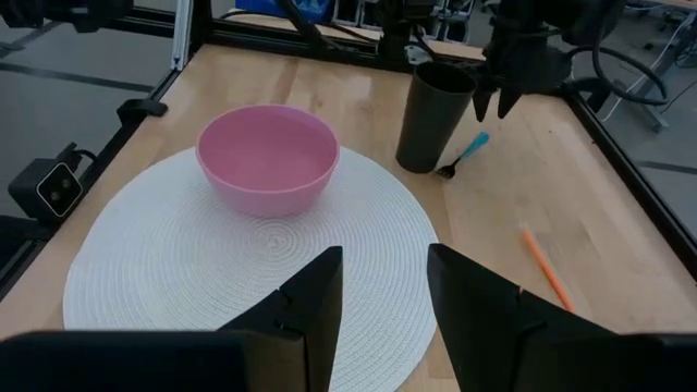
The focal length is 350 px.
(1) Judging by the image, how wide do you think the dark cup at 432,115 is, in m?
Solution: I'd put it at 0.069 metres.
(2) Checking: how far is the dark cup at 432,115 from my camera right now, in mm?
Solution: It's roughly 422 millimetres from the lens.
